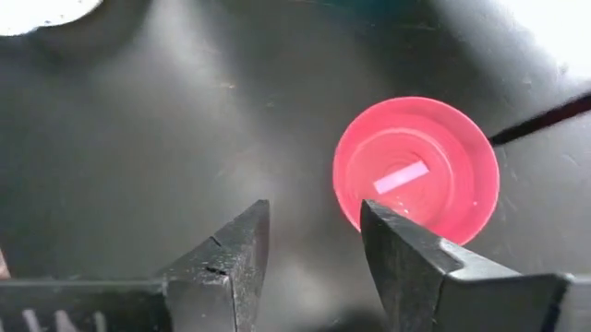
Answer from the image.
The left-right offset of the magenta bowl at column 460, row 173 with respect to the end effector is 127 millimeters to the right.
The remaining forward travel before the fingers are even with the magenta bowl is 131 millimeters.
